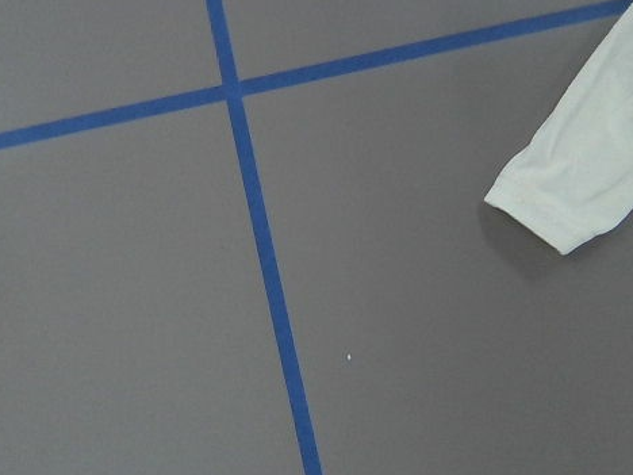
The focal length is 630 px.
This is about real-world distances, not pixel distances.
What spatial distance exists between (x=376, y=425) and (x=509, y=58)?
0.790ft

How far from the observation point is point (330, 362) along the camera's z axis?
38.3 cm

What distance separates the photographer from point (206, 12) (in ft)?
1.278

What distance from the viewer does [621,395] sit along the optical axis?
38.6 centimetres

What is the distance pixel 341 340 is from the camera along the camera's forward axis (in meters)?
0.384

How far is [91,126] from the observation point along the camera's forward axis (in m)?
0.385

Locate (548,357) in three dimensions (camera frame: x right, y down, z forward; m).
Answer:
(0.140, 0.073, 0.386)

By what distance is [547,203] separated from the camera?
380 mm

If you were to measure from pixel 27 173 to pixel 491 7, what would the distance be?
12.11 inches

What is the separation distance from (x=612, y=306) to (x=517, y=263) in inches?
2.48

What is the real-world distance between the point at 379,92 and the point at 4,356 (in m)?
0.279

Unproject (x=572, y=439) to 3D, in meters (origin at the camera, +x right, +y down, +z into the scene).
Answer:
(0.154, 0.121, 0.385)

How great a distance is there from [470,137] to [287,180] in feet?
0.383

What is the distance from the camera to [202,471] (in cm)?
37.8

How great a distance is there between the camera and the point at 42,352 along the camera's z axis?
37.9cm

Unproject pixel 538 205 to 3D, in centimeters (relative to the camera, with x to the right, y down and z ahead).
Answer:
(13.4, -2.0, 38.0)

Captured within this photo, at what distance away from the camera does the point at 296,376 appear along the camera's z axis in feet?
1.253

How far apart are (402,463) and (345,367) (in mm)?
66
